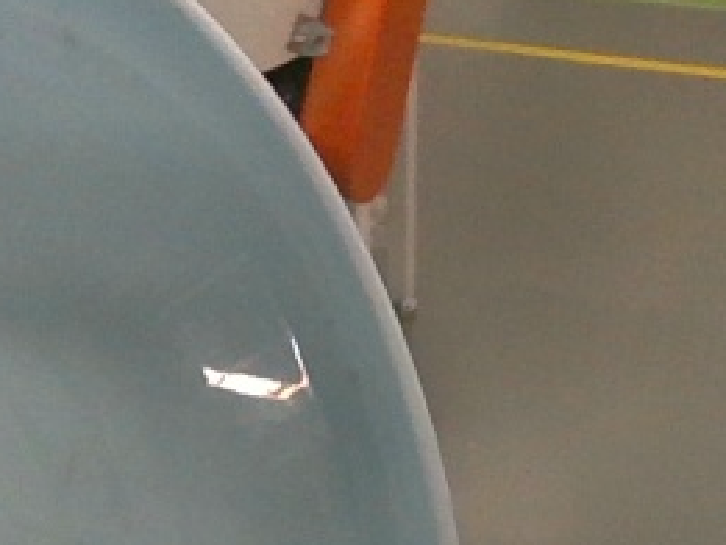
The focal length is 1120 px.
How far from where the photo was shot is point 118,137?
12.0 cm

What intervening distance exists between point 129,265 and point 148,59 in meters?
0.022

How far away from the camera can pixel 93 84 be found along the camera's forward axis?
0.120 m

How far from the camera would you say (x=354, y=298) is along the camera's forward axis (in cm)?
10.0

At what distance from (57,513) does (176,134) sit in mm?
44

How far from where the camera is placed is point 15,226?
0.128 metres

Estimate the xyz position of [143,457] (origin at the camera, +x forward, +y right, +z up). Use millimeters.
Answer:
(118, -24, -20)

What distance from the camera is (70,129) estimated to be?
12.3 centimetres

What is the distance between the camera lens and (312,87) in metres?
1.402

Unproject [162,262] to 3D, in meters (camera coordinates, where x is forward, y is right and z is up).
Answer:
(0.118, -0.021, 0.001)

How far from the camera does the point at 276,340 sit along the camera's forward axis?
111mm

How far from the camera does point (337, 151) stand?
137.4 cm

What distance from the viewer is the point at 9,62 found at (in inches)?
4.92

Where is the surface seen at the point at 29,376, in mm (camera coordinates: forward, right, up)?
(126, -38, -12)
